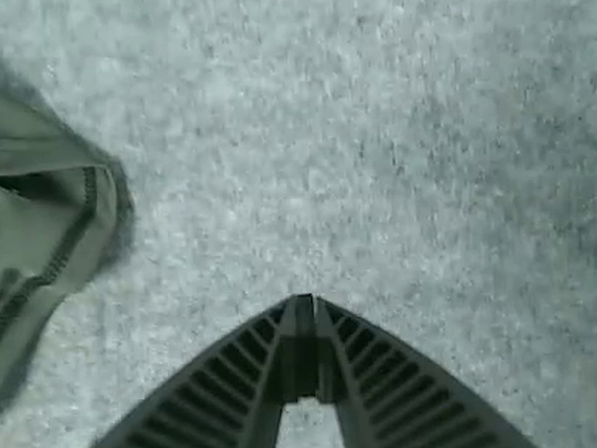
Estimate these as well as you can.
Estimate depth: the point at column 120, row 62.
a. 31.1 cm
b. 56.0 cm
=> a
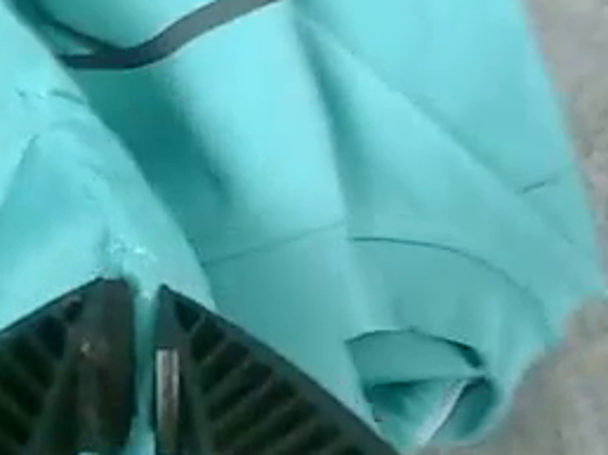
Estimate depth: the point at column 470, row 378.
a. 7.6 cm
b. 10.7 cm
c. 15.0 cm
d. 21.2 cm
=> d
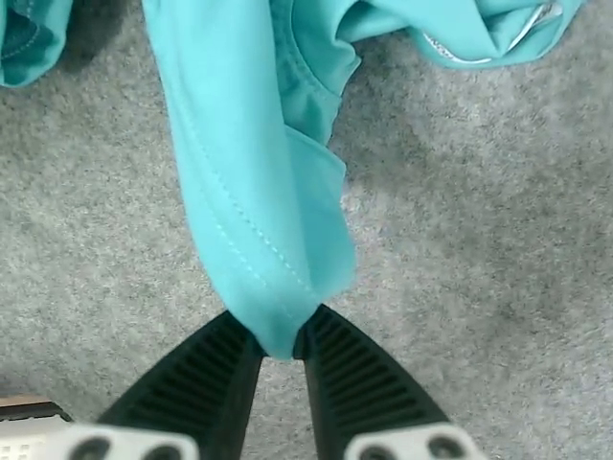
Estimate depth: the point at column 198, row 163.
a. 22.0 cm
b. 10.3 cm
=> b
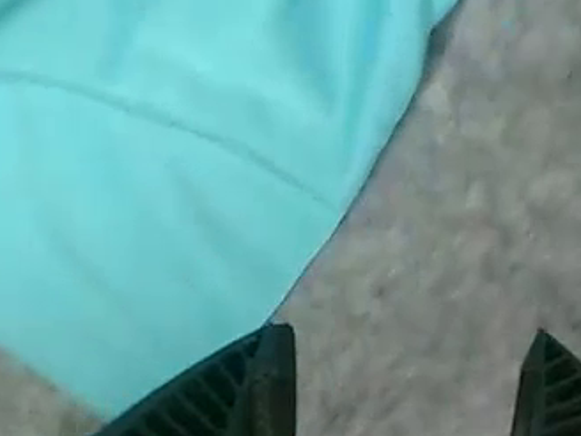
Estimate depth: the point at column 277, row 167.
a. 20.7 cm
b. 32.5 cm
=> a
